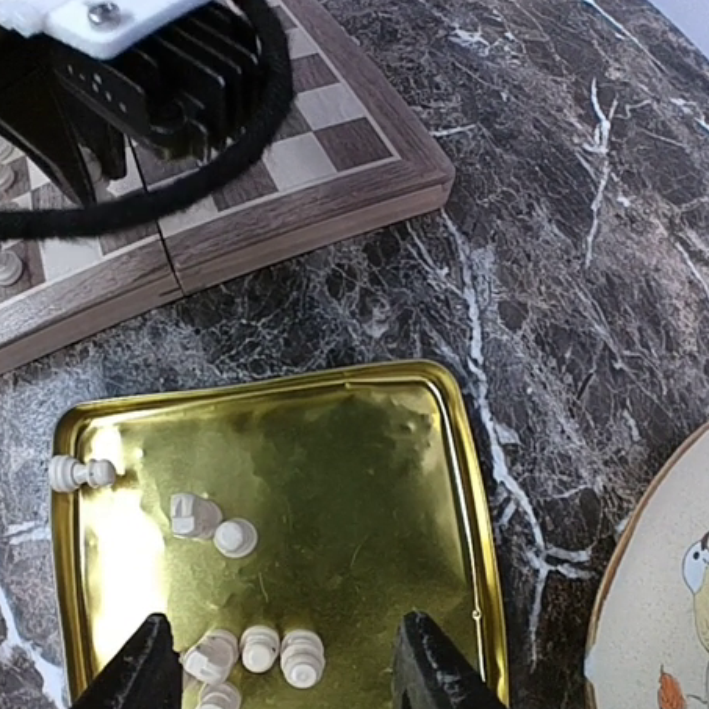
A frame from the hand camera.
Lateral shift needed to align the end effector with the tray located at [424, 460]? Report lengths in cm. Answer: Should be 5.8 cm to the right.
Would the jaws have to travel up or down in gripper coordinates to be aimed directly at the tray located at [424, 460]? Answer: You'd move down.
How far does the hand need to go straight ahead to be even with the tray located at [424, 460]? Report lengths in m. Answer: It's 0.117 m.
